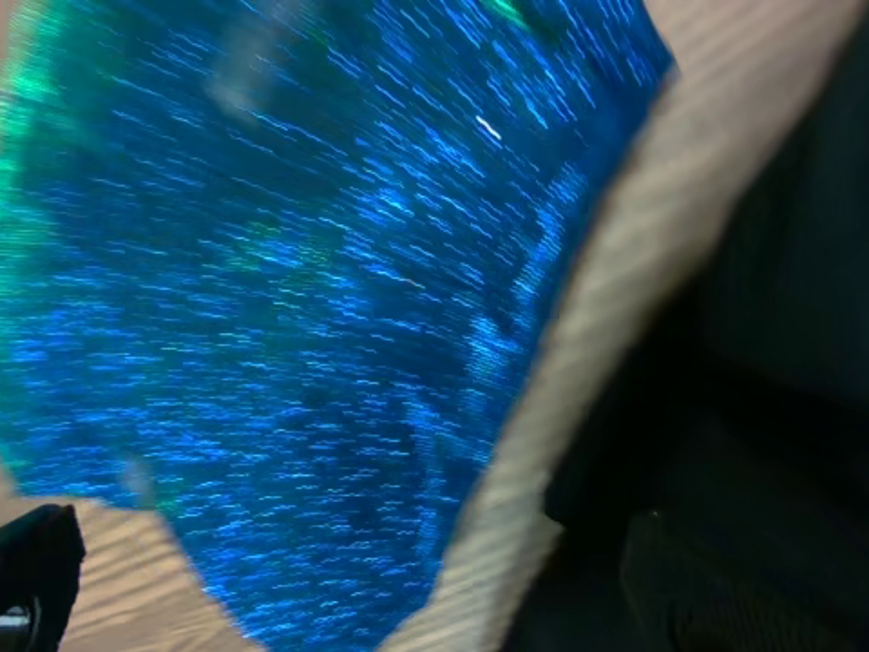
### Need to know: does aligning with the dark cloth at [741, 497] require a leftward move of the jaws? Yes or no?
No.

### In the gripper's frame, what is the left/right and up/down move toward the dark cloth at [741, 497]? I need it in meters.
The gripper should go 0.111 m right and 0.043 m down.

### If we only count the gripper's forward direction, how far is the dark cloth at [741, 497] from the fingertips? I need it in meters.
0.060 m along the approach axis.

